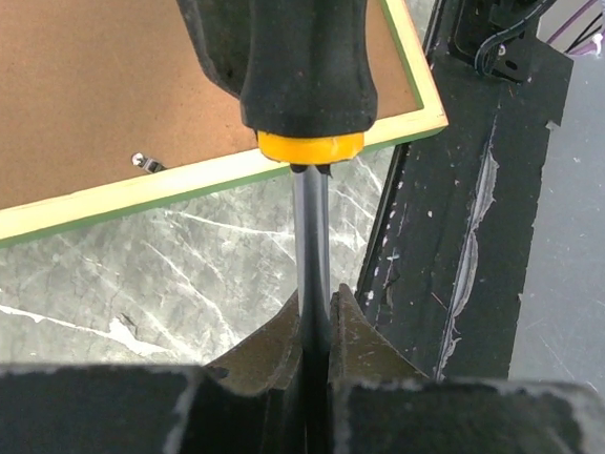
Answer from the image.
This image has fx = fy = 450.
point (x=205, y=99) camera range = 28.6 centimeters
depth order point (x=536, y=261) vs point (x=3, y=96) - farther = Point (x=536, y=261)
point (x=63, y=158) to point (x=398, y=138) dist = 20.1 centimeters
